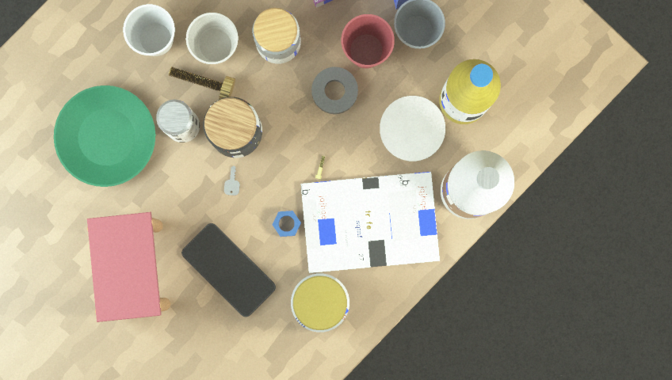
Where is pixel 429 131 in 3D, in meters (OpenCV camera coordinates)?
(0.145, -0.091, 2.379)

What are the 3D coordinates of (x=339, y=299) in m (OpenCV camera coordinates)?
(0.005, 0.162, 2.258)

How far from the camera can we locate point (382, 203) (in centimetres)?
236.5

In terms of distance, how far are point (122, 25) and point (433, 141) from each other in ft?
1.698

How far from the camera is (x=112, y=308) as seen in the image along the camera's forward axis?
2.233 meters

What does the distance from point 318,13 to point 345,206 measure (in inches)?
12.06

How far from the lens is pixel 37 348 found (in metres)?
2.364

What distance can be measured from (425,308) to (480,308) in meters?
0.116

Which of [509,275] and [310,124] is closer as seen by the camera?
[310,124]

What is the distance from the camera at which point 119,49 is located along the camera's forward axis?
2.390m

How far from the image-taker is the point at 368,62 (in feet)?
7.825

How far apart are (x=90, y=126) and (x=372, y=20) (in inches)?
18.45

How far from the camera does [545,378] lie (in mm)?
3227

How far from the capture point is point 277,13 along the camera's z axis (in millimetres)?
2267

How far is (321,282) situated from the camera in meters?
2.259

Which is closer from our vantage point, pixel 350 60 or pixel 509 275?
pixel 350 60

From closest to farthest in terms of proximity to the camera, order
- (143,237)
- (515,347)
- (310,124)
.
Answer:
(143,237)
(310,124)
(515,347)
